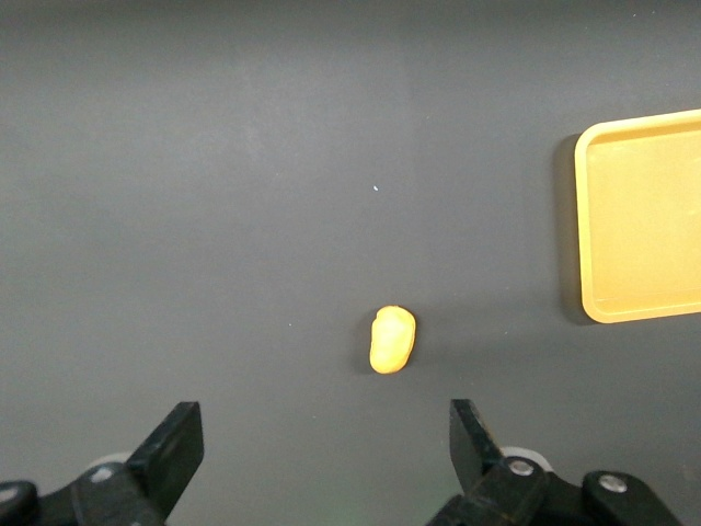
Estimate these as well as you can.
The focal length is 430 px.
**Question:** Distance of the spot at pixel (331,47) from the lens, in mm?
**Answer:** It's 548mm away.

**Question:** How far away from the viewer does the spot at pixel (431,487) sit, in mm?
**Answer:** Its depth is about 638mm.

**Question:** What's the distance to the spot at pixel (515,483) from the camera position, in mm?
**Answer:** It's about 99mm away.

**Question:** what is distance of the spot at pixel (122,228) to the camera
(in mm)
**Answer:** Its depth is about 588mm.

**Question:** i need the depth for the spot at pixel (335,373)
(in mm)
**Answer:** The camera is 615mm from the spot at pixel (335,373).

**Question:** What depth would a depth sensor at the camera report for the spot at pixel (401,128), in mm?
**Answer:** Close to 562mm.

